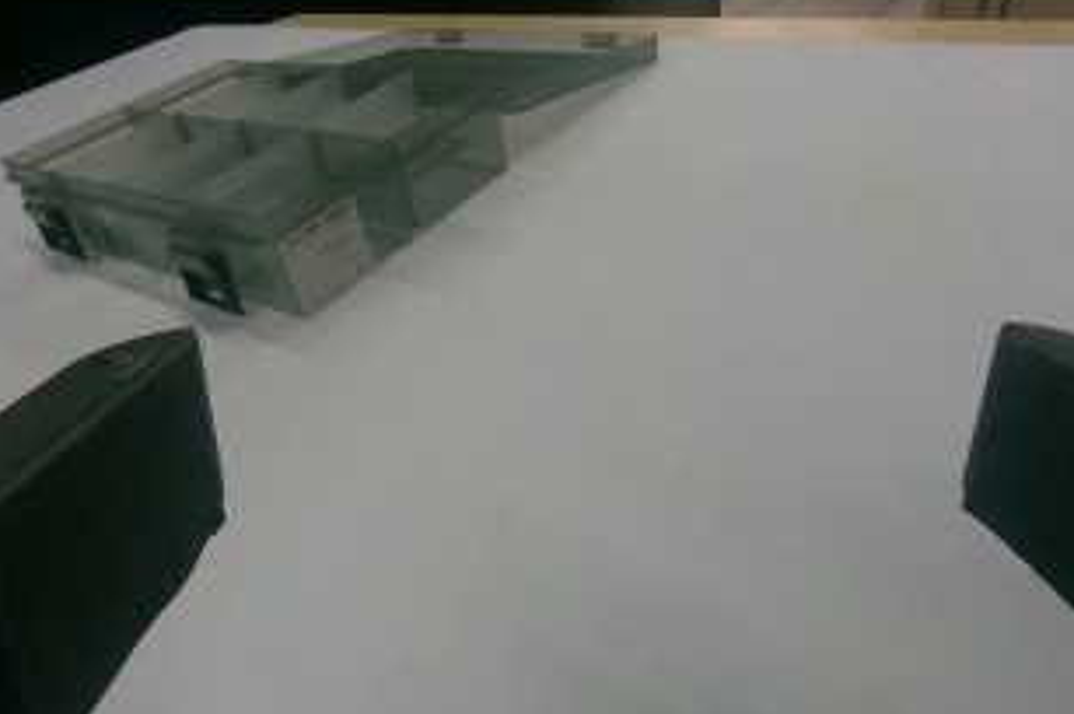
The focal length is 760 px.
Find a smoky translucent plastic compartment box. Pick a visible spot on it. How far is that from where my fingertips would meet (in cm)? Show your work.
Where the fingertips would meet: pixel (597, 411), depth ~ 11.2 cm
Smoky translucent plastic compartment box: pixel (267, 173), depth ~ 29.4 cm
Forward = object depth - fingertip depth = 29.4 - 11.2 = 18.2 cm
Right of the fingertips ~ -11.3 cm
Down from the fingertips ~ -8.2 cm
Total distance = sqrt(forward**2 + right**2 + down**2) = sqrt(18.2**2 + (-11.3)**2 + (-8.2)**2) = 22.9 cm
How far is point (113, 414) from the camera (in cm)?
7.0
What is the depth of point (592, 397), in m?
0.213
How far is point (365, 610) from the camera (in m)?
0.170
